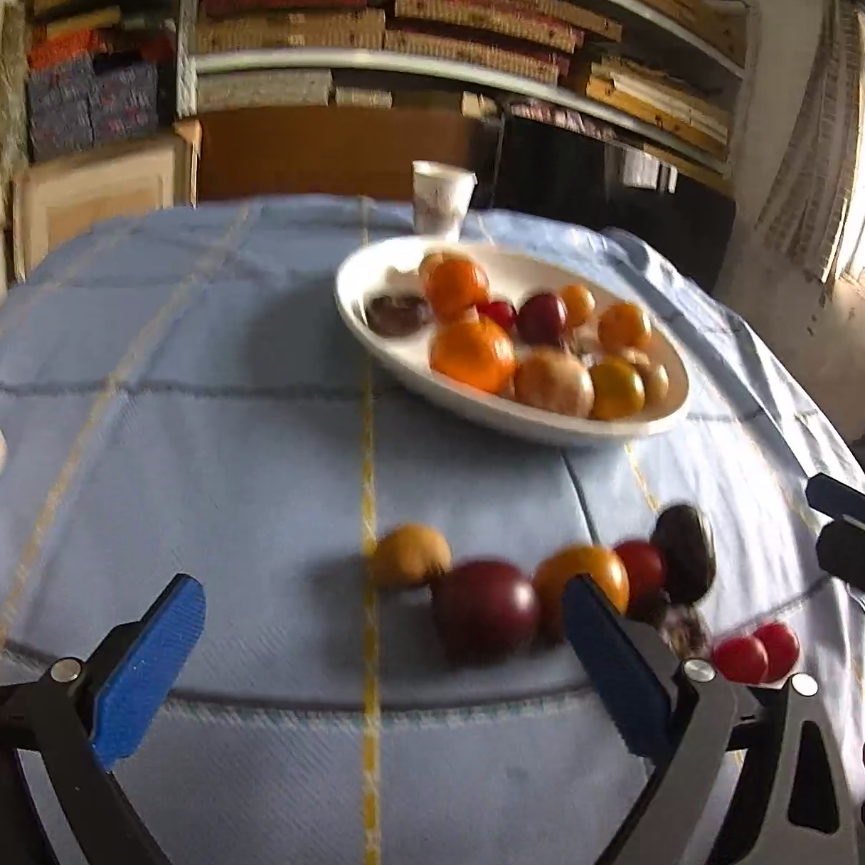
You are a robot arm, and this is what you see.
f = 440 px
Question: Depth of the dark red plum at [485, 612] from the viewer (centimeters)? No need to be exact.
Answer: About 13 centimeters

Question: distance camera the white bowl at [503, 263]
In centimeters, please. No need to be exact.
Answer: About 36 centimeters

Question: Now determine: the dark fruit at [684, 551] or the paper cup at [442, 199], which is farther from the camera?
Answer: The paper cup

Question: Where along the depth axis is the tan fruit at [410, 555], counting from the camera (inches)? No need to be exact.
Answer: About 6 inches

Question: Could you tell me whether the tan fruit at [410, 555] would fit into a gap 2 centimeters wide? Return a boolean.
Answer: False

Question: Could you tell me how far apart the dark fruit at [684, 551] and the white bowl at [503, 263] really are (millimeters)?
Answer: About 305 millimeters

